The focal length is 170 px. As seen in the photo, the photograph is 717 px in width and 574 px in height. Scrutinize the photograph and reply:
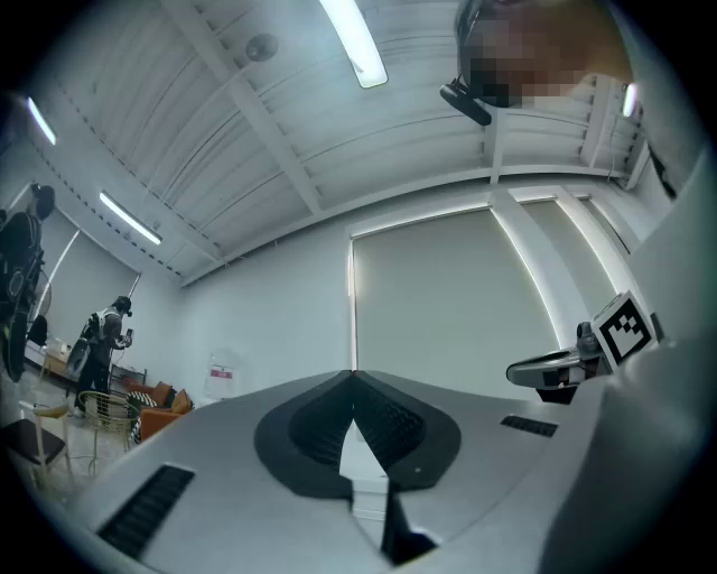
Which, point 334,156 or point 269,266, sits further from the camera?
point 269,266

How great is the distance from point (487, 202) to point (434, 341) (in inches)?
61.69

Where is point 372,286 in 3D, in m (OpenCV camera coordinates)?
(0.134, -0.010, 1.506)

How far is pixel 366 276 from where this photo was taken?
157.6 centimetres

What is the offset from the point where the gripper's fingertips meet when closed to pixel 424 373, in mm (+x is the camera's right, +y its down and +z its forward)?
(446, 538, 925)

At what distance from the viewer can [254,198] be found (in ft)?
5.462

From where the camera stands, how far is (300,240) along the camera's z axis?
1939mm

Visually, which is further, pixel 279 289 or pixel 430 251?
pixel 279 289

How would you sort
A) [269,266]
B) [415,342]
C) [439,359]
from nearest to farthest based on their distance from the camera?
[439,359] → [415,342] → [269,266]

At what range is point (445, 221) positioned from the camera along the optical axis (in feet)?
5.141

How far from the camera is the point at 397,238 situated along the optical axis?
5.489 feet

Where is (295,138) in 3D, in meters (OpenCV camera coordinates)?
(-0.565, -1.353, 1.179)

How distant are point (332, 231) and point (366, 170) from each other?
736 millimetres

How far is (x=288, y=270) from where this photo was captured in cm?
174.2

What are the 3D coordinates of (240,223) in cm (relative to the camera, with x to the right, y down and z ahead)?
(-158.7, -86.7, 193.5)

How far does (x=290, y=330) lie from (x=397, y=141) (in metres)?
1.957

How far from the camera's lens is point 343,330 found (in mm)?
1192

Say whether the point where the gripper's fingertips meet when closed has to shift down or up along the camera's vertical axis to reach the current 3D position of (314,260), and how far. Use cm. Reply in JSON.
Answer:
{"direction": "up", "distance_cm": 32.6}

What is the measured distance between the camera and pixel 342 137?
47.82 inches

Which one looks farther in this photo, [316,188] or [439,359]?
[316,188]

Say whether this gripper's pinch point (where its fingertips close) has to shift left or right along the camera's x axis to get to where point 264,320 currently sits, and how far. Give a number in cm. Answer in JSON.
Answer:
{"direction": "left", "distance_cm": 92.1}

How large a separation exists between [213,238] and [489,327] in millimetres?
3494

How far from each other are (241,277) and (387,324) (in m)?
2.054

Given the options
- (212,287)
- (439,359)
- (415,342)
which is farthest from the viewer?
(212,287)

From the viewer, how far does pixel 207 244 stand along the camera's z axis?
6.848 ft

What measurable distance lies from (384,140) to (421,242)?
3.387 ft

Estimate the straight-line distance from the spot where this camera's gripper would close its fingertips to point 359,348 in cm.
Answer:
124.4
